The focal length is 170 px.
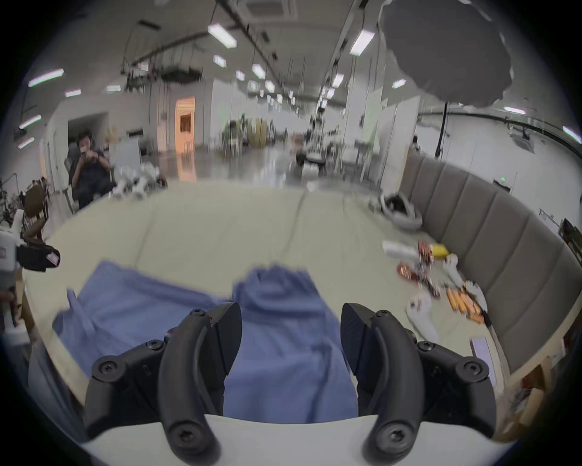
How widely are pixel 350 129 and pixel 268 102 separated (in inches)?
136.60

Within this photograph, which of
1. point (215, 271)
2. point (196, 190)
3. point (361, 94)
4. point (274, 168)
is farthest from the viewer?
point (361, 94)

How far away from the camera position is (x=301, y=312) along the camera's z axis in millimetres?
318

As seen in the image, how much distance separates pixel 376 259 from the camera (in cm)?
48.2

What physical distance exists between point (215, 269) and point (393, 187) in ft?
9.503

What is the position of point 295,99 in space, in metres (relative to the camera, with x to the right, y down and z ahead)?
(0.174, -5.308, 5.507)

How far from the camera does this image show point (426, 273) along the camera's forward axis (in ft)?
1.426

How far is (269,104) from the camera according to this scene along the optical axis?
18.319 feet

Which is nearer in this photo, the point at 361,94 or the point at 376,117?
the point at 376,117

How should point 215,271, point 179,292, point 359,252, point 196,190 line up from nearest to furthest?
point 179,292 → point 215,271 → point 359,252 → point 196,190

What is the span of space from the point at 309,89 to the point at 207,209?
735.5cm

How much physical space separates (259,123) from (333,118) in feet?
9.525

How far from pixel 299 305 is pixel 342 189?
282.3 cm

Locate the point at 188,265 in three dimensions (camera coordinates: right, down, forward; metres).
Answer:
(-0.258, 0.079, 0.380)

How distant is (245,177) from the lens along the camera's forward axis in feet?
9.777

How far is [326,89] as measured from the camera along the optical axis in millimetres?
5152

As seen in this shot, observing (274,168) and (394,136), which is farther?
(274,168)

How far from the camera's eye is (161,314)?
0.831ft

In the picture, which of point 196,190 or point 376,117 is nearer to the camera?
point 196,190

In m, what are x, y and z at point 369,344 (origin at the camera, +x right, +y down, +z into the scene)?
(0.039, 0.055, 0.069)

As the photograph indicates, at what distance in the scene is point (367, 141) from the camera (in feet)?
10.391

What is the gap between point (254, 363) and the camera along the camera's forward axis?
0.727ft

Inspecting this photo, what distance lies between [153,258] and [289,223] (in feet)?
1.485
